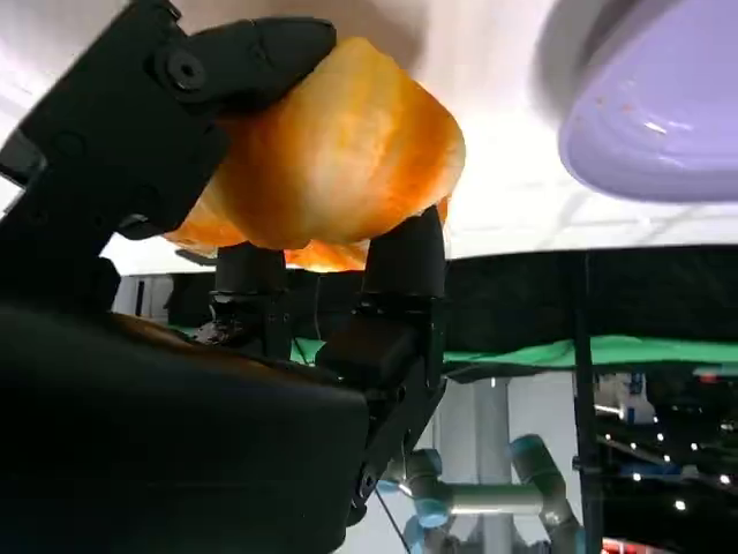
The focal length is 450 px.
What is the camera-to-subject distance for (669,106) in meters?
0.177

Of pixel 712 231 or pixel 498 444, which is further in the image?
pixel 498 444

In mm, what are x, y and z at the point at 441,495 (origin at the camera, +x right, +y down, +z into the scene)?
(171, 514, 1075)

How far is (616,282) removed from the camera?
0.702 m

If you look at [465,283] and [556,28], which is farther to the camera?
[465,283]

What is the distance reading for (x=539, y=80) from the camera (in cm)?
16.7

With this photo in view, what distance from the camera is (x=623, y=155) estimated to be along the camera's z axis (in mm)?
199

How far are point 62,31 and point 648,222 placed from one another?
375 millimetres

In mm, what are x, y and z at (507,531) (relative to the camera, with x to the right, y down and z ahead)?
(395, 718, 1282)

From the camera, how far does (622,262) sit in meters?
0.705

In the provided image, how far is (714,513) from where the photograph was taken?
4.068 meters

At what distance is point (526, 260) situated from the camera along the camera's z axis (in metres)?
0.766

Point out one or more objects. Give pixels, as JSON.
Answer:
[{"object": "loaf", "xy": [336, 156]}]

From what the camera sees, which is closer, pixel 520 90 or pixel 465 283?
pixel 520 90

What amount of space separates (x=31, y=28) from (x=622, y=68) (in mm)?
194

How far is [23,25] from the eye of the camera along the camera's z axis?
5.54 inches

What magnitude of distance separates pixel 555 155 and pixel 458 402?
147.6 centimetres
